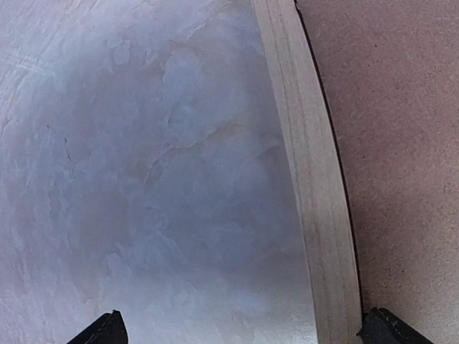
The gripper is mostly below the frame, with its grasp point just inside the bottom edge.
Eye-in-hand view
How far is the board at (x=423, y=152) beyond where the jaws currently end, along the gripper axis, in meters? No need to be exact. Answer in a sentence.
The along-axis distance from the fingertips to the board at (x=423, y=152) works out to 0.03 meters.
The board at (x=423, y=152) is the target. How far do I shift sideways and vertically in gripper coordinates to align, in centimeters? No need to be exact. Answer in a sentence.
To line the gripper up with the board at (x=423, y=152) in its own frame, it should move 7 centimeters to the right and 6 centimeters up.
